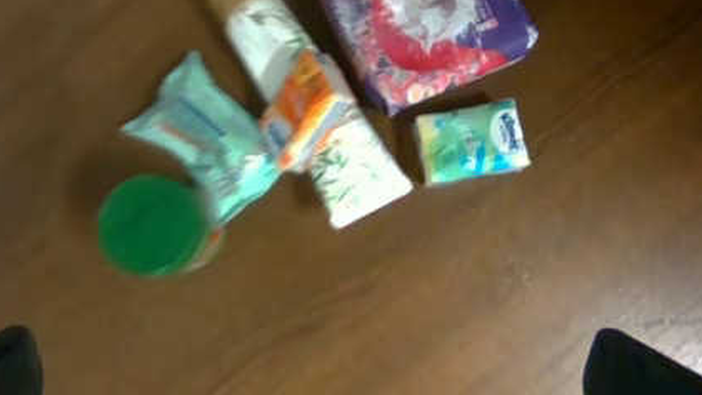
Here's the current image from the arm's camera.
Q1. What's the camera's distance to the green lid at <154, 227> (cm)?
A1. 35.5 cm

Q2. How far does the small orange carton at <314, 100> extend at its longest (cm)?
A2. 7.8 cm

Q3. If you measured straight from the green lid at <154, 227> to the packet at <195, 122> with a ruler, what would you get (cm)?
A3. 9.6 cm

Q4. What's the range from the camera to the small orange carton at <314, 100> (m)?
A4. 0.364 m

